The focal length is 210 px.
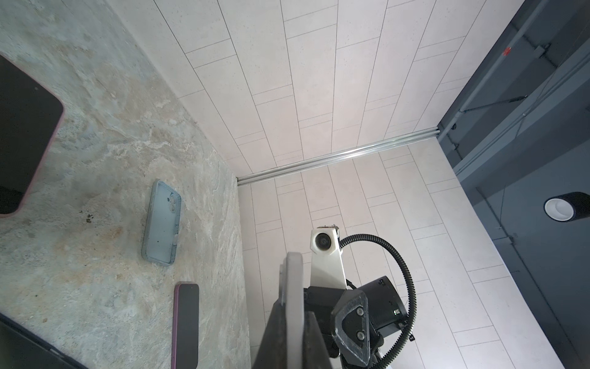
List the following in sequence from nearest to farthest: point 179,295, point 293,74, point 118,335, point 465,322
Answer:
1. point 118,335
2. point 179,295
3. point 293,74
4. point 465,322

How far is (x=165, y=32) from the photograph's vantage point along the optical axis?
0.46 m

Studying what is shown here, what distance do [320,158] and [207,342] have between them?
76.4 cm

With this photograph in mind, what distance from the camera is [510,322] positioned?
26.32 inches

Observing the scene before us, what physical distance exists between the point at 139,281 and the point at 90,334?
86 mm

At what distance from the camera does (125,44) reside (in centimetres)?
41.1

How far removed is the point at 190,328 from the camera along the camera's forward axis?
1.343 ft

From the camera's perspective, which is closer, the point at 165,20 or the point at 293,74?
the point at 165,20

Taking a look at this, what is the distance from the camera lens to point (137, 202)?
35.7cm

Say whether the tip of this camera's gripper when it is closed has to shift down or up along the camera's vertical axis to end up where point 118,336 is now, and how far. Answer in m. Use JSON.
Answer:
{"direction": "down", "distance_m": 0.124}

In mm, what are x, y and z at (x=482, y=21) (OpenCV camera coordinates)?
(528, -436, 550)

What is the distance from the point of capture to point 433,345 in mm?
677

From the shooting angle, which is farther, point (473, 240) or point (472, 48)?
point (473, 240)

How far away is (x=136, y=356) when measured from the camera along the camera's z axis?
29.4 centimetres

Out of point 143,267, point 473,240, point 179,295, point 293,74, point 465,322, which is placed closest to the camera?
point 143,267

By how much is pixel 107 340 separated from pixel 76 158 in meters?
0.22

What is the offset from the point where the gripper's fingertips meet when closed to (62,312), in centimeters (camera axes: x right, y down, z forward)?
(-24.0, 6.6, 12.9)

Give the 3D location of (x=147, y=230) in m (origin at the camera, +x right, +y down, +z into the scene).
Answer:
(-0.235, 0.054, 0.356)

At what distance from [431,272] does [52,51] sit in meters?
1.06

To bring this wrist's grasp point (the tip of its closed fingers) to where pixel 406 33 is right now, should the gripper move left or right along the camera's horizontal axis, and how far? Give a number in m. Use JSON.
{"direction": "right", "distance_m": 0.324}

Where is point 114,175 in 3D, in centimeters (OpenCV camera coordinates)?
(-26.5, -3.2, 32.2)

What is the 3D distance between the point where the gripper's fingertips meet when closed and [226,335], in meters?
0.58

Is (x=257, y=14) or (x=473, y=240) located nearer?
(x=257, y=14)

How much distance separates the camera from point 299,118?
0.74 m

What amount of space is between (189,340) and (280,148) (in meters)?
0.67

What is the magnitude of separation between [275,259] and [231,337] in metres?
0.32

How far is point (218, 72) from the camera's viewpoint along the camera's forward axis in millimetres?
554
